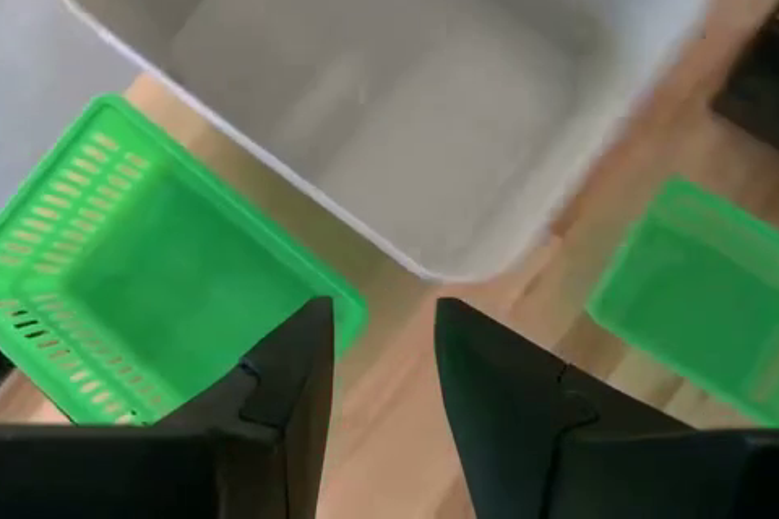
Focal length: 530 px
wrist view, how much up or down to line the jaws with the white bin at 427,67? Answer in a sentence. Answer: Jog 4.3 cm up.
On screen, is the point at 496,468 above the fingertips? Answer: No.
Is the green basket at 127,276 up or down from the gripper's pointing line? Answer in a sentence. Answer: You'd move down.
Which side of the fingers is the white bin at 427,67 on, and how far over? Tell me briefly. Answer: Roughly 3.1 cm right.
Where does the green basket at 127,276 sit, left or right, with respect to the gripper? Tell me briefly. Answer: Hmm, left.
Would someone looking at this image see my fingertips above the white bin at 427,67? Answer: No.
